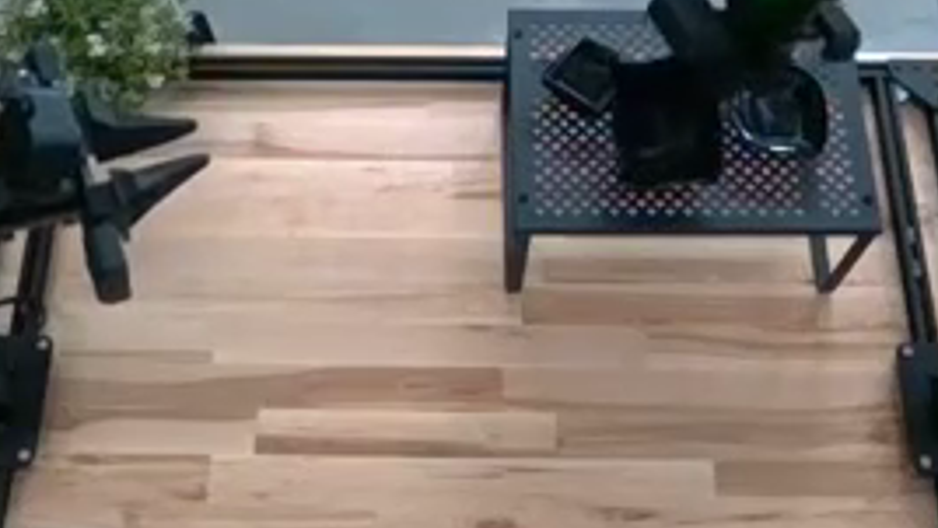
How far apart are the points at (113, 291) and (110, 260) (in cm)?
3.0
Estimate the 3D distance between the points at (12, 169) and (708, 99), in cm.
53.5
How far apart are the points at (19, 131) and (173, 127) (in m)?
0.120
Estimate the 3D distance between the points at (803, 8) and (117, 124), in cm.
49.9
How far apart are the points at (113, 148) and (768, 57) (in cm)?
50.2
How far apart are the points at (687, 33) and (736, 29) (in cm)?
6.9
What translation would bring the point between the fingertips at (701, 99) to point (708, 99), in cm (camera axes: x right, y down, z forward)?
0.2, 0.2, -1.8
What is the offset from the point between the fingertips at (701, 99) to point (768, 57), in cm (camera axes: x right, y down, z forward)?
4.1, -2.6, -5.1
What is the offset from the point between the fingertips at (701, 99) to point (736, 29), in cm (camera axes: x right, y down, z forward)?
1.0, -4.4, -7.5
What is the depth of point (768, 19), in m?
0.833
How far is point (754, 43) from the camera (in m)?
0.845
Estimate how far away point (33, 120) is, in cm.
66.7
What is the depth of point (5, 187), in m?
0.702
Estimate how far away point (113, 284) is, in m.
0.709
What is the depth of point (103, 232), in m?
0.704
